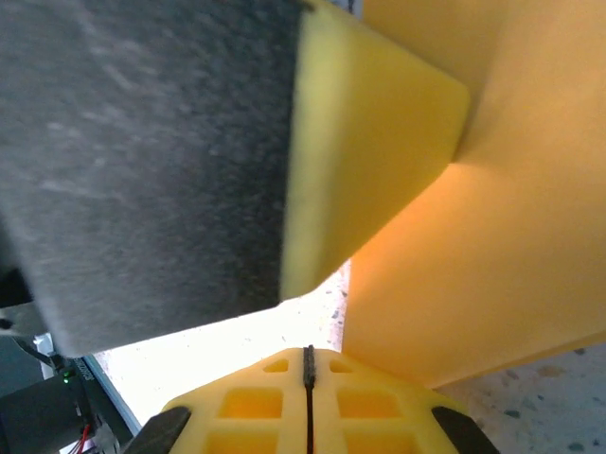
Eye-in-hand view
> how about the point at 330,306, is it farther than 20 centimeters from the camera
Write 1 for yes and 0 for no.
0
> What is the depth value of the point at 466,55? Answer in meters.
0.063
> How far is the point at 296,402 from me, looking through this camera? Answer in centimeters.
6.4
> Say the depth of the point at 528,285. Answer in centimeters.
6.3
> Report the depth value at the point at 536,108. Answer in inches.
2.3
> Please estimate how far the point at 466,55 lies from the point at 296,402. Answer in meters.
0.066
